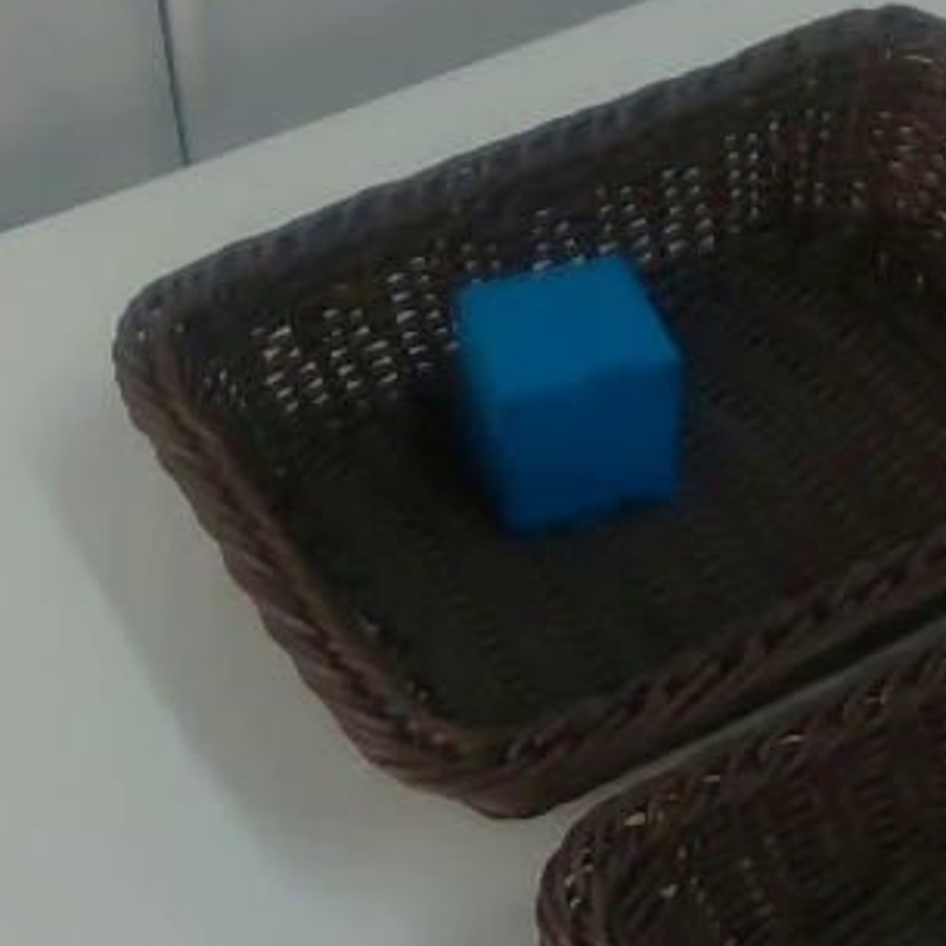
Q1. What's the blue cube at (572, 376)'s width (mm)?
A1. I'd put it at 61 mm.

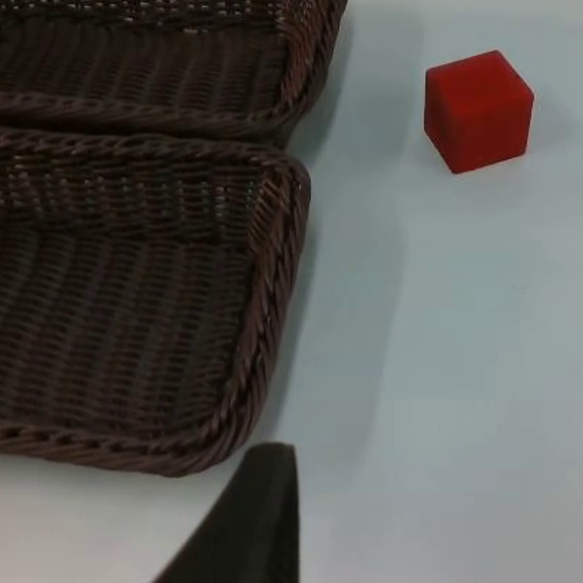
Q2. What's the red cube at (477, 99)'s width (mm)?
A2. I'd put it at 73 mm.

